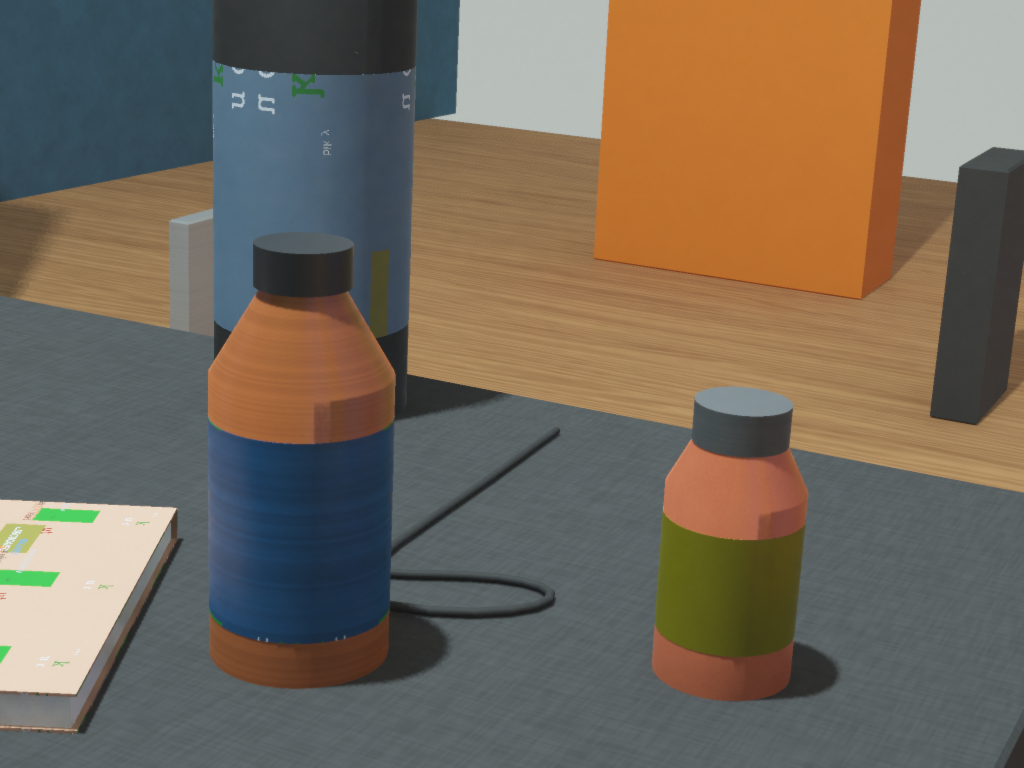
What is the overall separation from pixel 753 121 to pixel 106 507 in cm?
313.2

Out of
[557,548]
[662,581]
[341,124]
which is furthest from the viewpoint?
[341,124]

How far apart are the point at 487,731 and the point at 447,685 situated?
31 millimetres

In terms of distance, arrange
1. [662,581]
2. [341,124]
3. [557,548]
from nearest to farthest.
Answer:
[662,581] → [557,548] → [341,124]

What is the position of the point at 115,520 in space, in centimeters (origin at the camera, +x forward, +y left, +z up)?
(63.4, 14.1, -4.9)

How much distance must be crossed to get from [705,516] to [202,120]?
4.402 metres

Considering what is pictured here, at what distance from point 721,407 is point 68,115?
4.030 meters

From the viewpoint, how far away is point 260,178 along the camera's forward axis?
29.46 inches

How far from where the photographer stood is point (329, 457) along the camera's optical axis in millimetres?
524

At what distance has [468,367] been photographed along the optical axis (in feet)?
10.028

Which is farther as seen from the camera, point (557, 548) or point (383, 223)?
point (383, 223)

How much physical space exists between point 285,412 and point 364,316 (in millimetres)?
256

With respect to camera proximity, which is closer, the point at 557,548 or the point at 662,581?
the point at 662,581

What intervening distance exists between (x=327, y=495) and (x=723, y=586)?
4.82 inches

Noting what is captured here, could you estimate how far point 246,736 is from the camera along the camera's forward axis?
20.21 inches

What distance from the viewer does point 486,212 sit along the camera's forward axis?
14.235 feet

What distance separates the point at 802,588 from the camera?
0.635m

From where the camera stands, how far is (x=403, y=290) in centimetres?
79.0

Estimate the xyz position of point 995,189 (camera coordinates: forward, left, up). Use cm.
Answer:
(276.0, -75.0, 30.2)

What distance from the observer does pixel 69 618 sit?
554mm

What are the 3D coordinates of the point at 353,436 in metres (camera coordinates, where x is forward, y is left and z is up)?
(0.526, 0.047, -0.016)

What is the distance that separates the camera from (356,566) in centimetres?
53.9
